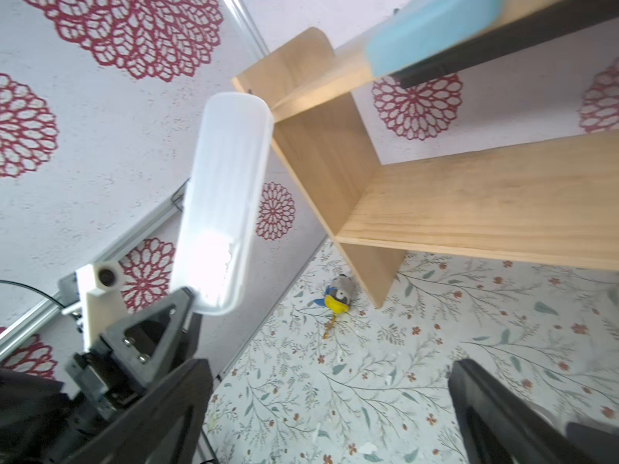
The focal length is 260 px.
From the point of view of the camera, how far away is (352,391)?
1.558 ft

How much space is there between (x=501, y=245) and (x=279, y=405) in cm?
49.7

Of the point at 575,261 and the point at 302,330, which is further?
the point at 302,330

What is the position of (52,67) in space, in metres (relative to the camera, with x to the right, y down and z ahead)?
(-0.471, -0.284, 0.516)

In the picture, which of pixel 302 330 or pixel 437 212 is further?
pixel 302 330

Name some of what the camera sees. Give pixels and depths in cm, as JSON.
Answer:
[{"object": "frosted white pencil case", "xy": [223, 192], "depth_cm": 28.5}, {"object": "small yellow-and-blue toy", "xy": [338, 299], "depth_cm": 59.3}]

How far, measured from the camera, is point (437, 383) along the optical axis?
0.406 m

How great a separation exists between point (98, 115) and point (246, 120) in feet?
1.540

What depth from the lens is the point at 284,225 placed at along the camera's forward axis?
2.860 ft

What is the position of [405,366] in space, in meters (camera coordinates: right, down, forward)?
(0.173, 0.223, 0.453)

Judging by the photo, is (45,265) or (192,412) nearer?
(192,412)

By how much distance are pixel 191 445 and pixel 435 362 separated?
44.4cm

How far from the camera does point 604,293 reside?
14.04 inches

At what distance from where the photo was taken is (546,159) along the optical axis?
31.3cm

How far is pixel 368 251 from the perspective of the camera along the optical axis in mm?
525

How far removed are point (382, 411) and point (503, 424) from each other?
16.82 inches

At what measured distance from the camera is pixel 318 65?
409 mm

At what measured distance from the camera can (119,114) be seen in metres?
0.583
